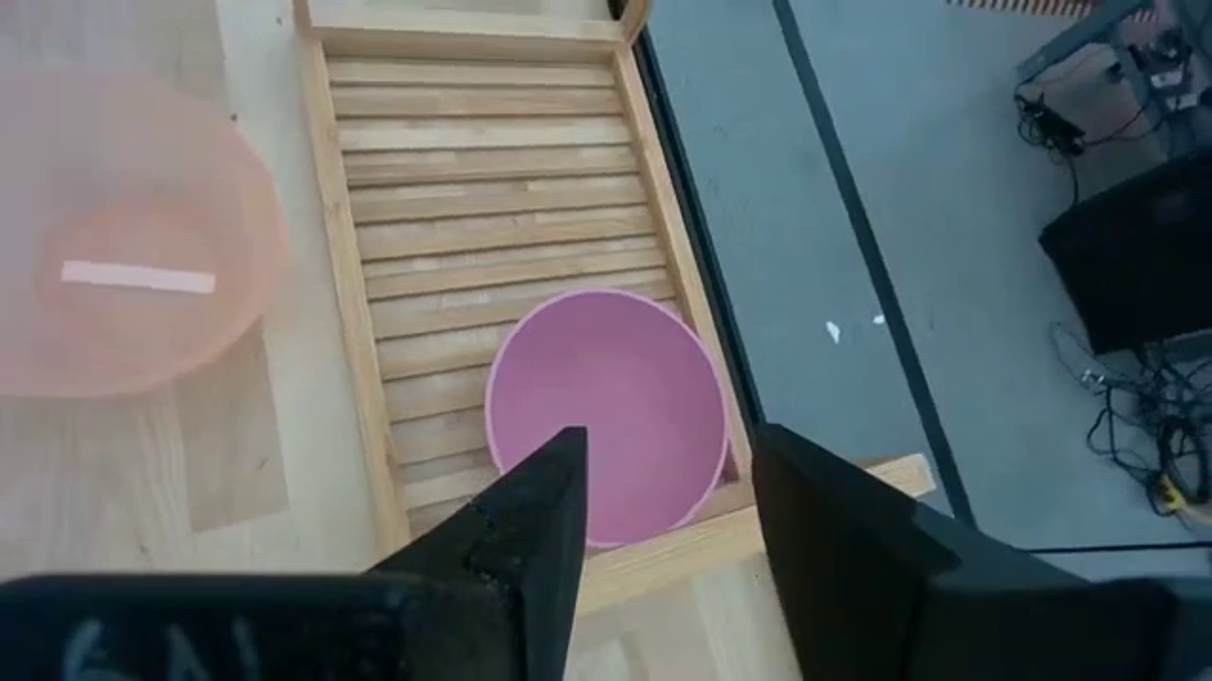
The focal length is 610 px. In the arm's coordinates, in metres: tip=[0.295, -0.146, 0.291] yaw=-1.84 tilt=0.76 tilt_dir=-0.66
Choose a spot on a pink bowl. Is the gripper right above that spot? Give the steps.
Pink bowl: at (606, 409)
Spot straight below the gripper: (461, 523)
Error right in the picture ≈ 0.088 m
Error up in the picture ≈ 0.075 m
Picture right, in the arm's axes = (cos(yaw), sin(yaw)) = (cos(-1.84), sin(-1.84)) = (-0.266, -0.964)
Picture up, in the arm's axes = (-sin(yaw), cos(yaw)) = (0.964, -0.266)
Move = error right · picture right + error up · picture up = 0.088 · (-0.266, -0.964) + 0.075 · (0.964, -0.266) = (0.049, -0.105) m
Goal = tip + move = (0.295, -0.146) + (0.049, -0.105) = (0.344, -0.251) m
Length of the move = √(0.049² + (-0.105)²) = 0.116 m
Lined up (within 0.02 m)? 0.116 ≥ 0.02, so no
